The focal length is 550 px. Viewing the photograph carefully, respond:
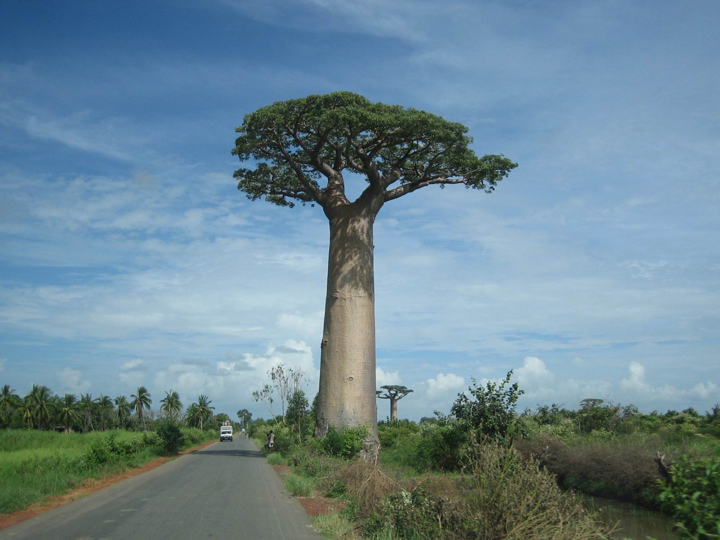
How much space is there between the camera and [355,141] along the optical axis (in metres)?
16.8

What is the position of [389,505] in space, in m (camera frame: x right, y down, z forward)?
(0.38, 2.98, 6.93)

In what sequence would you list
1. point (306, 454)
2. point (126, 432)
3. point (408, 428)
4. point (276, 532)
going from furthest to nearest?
point (126, 432), point (408, 428), point (306, 454), point (276, 532)

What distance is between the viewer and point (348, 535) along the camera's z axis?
7.39m

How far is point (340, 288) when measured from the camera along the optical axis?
53.6 ft

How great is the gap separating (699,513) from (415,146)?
48.2ft

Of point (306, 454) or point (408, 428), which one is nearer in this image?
point (306, 454)

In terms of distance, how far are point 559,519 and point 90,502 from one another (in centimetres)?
896

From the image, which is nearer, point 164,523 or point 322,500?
point 164,523

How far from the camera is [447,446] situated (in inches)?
640

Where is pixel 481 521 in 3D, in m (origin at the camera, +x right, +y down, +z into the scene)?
(1.22, 2.51, 5.47)

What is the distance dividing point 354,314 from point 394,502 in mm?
9319

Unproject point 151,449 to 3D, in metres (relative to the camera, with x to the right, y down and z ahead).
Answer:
(-10.15, 8.73, 26.71)

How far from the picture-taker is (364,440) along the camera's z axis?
14.8 metres

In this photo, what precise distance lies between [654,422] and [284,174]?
1593 centimetres

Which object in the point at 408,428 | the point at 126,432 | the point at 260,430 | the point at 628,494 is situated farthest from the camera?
the point at 260,430

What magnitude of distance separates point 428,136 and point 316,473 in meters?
9.91

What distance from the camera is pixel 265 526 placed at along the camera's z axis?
7963 mm

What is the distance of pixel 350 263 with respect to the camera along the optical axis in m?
16.6

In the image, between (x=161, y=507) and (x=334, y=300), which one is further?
(x=334, y=300)

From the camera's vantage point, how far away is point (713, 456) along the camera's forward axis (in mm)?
5590

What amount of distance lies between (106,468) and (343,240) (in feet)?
32.3

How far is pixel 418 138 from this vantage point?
16406 millimetres
